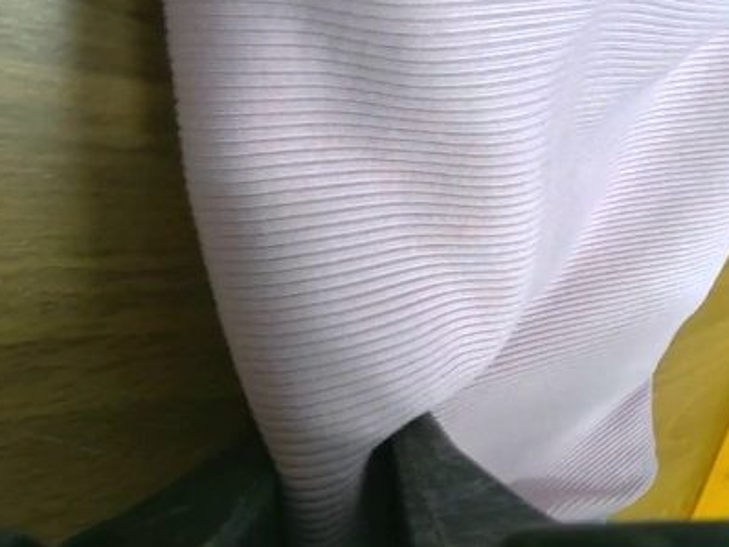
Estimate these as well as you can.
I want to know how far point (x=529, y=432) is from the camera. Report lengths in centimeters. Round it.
About 20 centimeters from the camera.
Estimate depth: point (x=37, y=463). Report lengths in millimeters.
That's 112 millimeters.
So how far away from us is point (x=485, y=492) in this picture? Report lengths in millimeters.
The depth is 87 millimeters.
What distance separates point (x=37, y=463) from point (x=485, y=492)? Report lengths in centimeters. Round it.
Roughly 7 centimeters in a straight line.
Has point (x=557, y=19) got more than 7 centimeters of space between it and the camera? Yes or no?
Yes.
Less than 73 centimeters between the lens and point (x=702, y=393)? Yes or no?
Yes.
